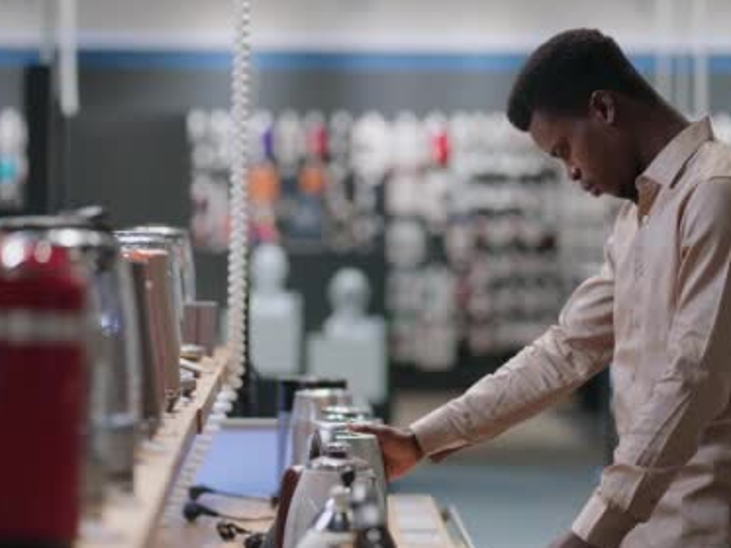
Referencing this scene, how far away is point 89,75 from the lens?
43.1 feet

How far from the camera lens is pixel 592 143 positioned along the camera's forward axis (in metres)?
2.98

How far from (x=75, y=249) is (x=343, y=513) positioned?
0.56 meters

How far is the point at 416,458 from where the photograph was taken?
3358 mm

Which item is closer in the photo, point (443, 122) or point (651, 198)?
point (651, 198)

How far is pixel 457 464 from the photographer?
11.7 m

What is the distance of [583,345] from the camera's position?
3.42m

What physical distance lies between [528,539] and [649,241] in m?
5.92

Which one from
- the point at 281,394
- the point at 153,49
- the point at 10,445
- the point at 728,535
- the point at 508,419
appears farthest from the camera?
the point at 153,49

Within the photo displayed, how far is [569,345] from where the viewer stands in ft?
11.3

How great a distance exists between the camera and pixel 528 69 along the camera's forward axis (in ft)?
9.74

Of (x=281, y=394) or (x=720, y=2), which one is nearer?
(x=281, y=394)

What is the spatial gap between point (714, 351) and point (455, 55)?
10766 millimetres

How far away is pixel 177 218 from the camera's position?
26.5 ft

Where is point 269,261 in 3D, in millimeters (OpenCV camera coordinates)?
(-634, -84, 11726)

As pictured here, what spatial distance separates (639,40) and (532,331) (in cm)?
234

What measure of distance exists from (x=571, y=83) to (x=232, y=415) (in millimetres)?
2879

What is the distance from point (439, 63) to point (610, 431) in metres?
4.87

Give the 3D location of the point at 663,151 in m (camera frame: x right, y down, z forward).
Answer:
(0.49, -0.20, 2.94)

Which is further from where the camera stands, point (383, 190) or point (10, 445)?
point (383, 190)

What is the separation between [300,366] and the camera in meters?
11.7

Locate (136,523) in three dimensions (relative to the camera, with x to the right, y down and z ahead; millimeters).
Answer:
(-208, 226, 1610)

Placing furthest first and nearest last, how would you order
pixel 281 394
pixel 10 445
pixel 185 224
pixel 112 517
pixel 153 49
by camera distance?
pixel 153 49, pixel 185 224, pixel 281 394, pixel 112 517, pixel 10 445
